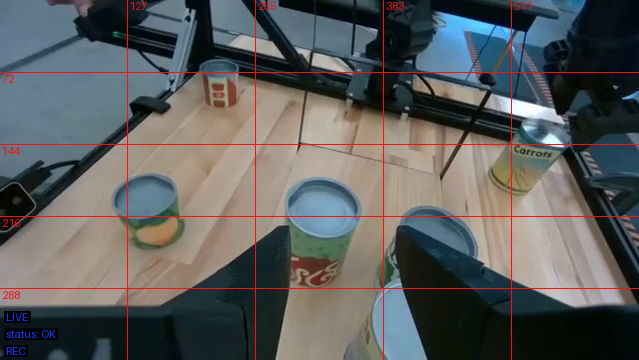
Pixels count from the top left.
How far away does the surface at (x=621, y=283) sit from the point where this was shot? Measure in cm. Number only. 41.8
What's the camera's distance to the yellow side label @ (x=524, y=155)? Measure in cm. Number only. 46.9
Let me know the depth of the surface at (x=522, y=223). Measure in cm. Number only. 46.9
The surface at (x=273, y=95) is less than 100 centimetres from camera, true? yes
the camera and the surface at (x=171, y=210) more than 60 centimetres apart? no
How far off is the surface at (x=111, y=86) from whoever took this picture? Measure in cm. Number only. 195.1
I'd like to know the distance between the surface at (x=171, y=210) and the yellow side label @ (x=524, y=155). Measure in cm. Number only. 48.0
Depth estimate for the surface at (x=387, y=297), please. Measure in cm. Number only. 21.2
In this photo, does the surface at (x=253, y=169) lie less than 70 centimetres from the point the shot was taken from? yes
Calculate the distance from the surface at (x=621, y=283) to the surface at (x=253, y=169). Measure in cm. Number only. 51.5
